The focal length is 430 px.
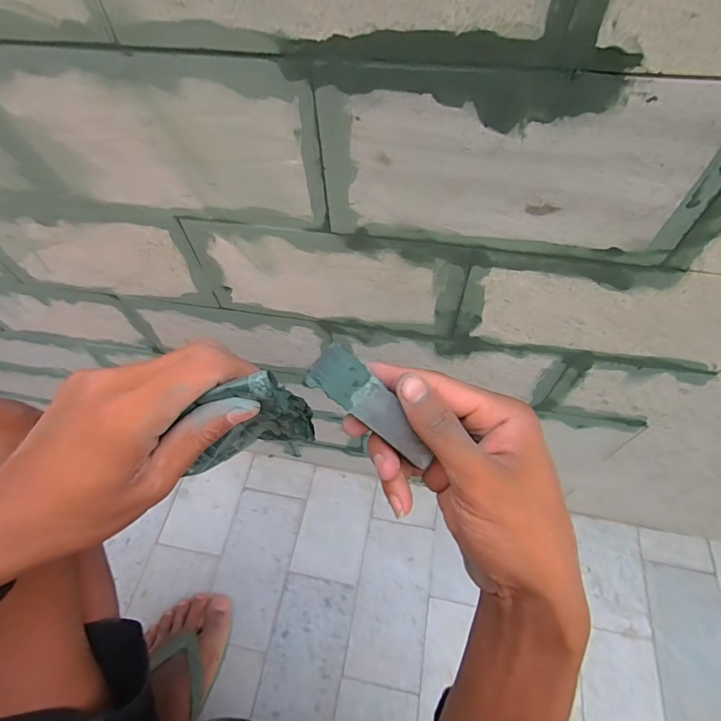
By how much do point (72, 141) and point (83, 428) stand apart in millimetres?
184

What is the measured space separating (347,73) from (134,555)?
0.684 m

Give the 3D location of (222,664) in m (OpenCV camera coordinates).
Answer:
(-0.182, 0.401, 0.562)

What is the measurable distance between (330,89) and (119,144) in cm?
13.6

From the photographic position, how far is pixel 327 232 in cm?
27.5

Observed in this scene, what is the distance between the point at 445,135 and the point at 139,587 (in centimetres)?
68.6

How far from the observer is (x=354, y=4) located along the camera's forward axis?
171 millimetres

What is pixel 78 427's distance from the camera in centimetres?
18.3

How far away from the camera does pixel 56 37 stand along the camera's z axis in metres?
0.205

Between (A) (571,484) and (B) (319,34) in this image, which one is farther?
(A) (571,484)

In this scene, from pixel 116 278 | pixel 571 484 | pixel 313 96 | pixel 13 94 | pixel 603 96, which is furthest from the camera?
pixel 571 484

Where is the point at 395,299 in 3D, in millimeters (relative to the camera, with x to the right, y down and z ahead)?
(26, -45, 317)

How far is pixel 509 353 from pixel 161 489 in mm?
269

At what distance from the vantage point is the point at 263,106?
0.702 ft

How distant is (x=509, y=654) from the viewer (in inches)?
8.83

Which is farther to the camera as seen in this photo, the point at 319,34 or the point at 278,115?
the point at 278,115

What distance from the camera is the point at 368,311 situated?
0.335 m

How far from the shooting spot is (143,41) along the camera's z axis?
199 mm

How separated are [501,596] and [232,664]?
0.507 meters

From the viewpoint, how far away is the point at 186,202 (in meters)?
0.277

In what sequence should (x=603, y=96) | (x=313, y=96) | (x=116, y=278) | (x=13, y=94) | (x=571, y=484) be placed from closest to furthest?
(x=603, y=96) → (x=313, y=96) → (x=13, y=94) → (x=116, y=278) → (x=571, y=484)

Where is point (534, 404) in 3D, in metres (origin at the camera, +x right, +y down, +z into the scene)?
(0.166, 0.042, 0.405)

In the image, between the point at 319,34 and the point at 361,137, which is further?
the point at 361,137
